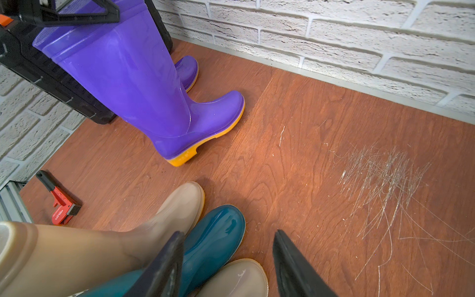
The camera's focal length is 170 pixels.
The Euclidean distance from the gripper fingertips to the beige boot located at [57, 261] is 18 centimetres.
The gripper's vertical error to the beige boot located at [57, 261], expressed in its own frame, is 7 centimetres down.
